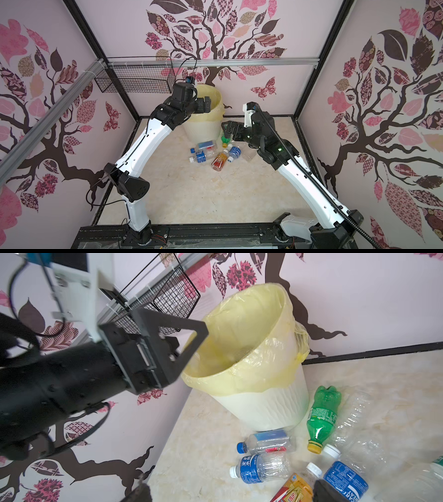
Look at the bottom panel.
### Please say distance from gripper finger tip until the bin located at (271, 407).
12.0 in

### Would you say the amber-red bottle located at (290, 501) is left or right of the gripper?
right

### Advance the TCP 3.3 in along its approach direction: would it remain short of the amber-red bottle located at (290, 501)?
yes

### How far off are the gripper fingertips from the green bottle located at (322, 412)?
14.9 in

